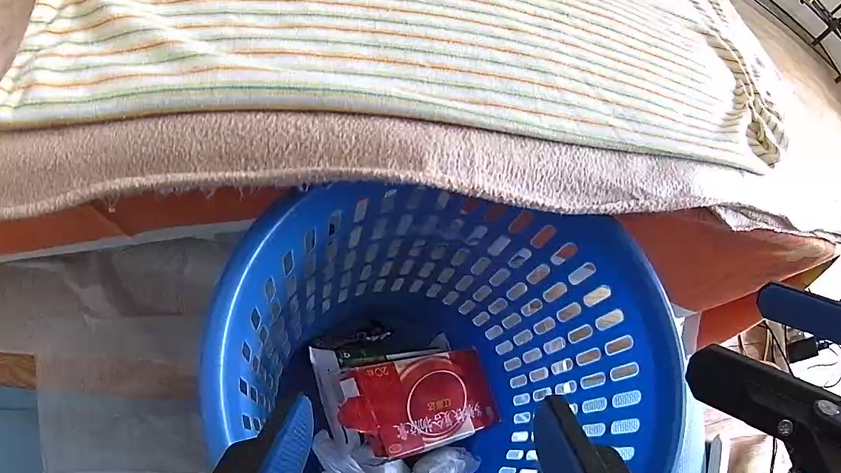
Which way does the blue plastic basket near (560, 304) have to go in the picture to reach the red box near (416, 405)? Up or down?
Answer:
down
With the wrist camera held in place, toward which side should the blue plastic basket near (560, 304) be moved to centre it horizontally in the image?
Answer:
left
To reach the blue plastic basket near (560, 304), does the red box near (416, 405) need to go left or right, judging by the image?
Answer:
right
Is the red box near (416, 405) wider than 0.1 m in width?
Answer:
no
